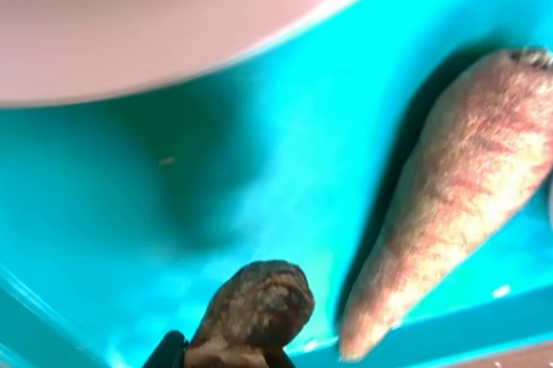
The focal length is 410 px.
[request] Any idea how far the teal tray @ (59, 223) is from the carrot @ (498, 124)? [mm] Roughly is fine.
[reply] Going straight from the teal tray @ (59, 223) to the carrot @ (498, 124) covers 111 mm.
[request] How broad is the carrot @ (498, 124)? [mm] Roughly is fine.
[reply] The width across the carrot @ (498, 124) works out to 24 mm.
[request] which is nearer, the carrot @ (498, 124) or the teal tray @ (59, 223)
[reply] Of the carrot @ (498, 124) and the teal tray @ (59, 223), the shallower in depth is the carrot.
